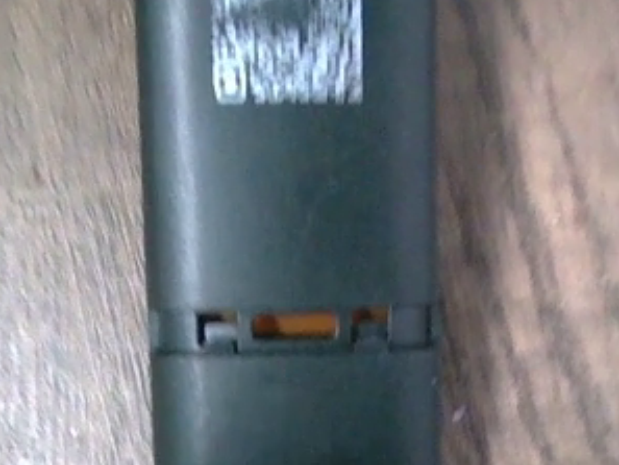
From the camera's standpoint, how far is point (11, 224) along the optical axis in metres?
0.139

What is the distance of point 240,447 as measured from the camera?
104mm

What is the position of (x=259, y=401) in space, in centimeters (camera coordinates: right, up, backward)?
(-0.6, -2.2, -10.4)

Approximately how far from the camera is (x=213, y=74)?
10.4cm

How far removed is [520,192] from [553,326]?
0.074 ft

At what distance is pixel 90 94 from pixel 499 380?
83 millimetres

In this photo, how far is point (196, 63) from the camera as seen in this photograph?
10.5cm

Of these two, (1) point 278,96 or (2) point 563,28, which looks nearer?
(1) point 278,96

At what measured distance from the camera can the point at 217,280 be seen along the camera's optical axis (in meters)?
0.104

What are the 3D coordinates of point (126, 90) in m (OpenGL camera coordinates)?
(-0.031, 0.024, -0.143)

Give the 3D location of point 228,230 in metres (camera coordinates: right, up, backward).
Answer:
(-0.010, 0.000, -0.104)

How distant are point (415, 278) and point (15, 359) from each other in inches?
2.70

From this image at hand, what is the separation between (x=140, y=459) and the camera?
0.127m

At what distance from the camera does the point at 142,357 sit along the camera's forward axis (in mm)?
132

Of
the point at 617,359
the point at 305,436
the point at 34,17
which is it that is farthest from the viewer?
the point at 34,17

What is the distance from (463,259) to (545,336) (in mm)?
18

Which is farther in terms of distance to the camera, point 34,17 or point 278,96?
point 34,17

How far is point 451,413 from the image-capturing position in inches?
4.98

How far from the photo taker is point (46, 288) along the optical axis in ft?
0.445

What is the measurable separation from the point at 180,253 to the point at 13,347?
4.5 centimetres

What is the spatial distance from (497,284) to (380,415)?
0.037m

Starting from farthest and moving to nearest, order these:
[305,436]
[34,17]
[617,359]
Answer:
1. [34,17]
2. [617,359]
3. [305,436]

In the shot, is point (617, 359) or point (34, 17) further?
point (34, 17)
